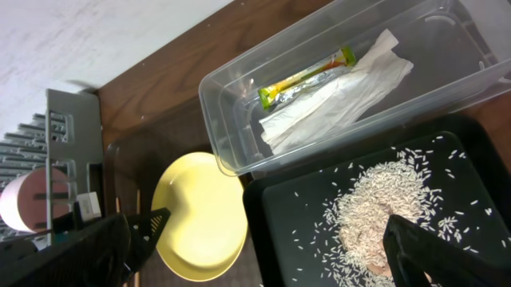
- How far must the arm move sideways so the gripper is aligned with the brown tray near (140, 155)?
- Left: 21.3 cm
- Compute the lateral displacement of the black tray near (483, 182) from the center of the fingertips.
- Right: 24.2 cm
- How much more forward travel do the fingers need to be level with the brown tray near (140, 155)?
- About 35.7 cm
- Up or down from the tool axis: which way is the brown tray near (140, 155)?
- Down
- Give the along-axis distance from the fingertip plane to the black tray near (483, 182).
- About 15.9 cm
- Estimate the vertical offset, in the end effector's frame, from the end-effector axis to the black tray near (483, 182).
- Down: 8.0 cm
